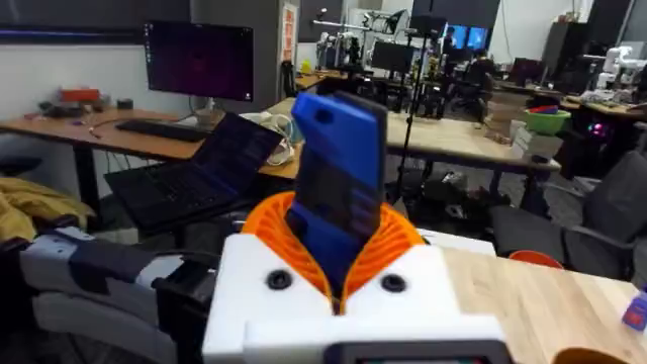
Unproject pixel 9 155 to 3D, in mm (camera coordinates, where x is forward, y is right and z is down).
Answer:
(1761, -1517, -103)

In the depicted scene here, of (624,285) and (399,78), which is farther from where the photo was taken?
(399,78)

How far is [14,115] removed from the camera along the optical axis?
173.7cm

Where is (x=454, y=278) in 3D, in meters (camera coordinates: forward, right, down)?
(0.772, 0.263, 0.213)

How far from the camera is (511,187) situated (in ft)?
9.911

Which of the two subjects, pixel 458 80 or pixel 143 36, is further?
pixel 458 80

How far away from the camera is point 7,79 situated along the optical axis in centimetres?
168.6

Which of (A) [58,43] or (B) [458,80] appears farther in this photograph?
(B) [458,80]

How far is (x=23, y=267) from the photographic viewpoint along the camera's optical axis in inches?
16.02

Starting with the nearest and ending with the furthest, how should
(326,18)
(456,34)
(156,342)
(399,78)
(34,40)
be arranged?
(156,342) < (34,40) < (399,78) < (326,18) < (456,34)

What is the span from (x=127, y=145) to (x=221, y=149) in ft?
2.369

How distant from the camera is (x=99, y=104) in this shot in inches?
78.51

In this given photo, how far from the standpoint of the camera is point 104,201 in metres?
2.332

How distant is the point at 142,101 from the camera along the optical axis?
2394 mm

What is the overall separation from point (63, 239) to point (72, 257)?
3.8cm

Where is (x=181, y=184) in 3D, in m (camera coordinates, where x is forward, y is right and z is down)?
(0.972, -0.385, 0.021)

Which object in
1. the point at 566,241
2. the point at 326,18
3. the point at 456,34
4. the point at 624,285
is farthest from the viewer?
the point at 456,34

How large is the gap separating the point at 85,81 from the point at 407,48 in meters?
3.466

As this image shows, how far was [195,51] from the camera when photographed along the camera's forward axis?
174.9cm

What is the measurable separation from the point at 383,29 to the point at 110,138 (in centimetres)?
439.8

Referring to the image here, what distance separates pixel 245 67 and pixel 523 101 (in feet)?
5.431

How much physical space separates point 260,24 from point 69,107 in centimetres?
145.8

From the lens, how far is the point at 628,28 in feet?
15.339
